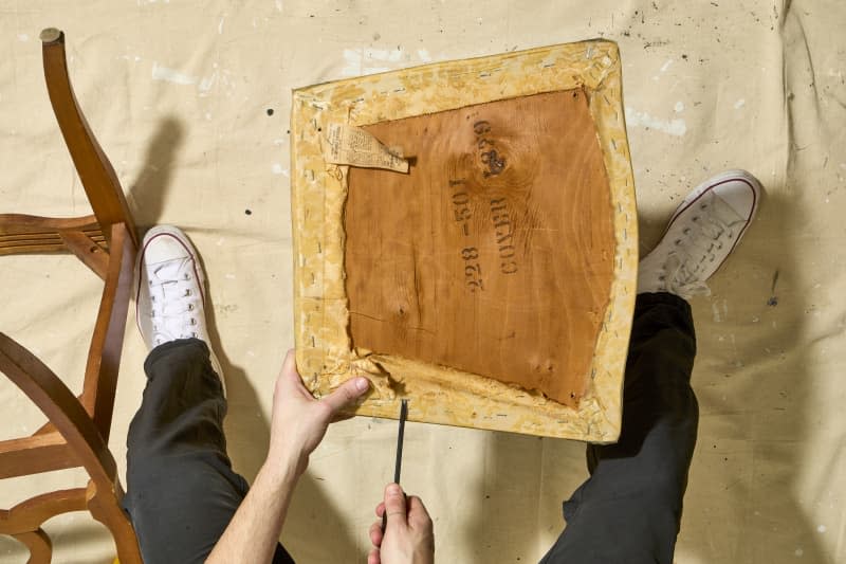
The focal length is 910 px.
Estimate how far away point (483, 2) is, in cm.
138.0
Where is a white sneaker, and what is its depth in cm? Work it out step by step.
Pixel: (171, 291)
Opposite edges: (159, 225), (224, 393)
Size in the image = √((224 − 159)² + (393 − 225)²) = 180 px
Actual size ≈ 27.0 cm
Distance = focal length × actual size ÷ size in the image = 910 × 27.0 ÷ 180 = 136.5 cm
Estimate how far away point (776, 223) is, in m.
1.355
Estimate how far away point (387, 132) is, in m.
0.988
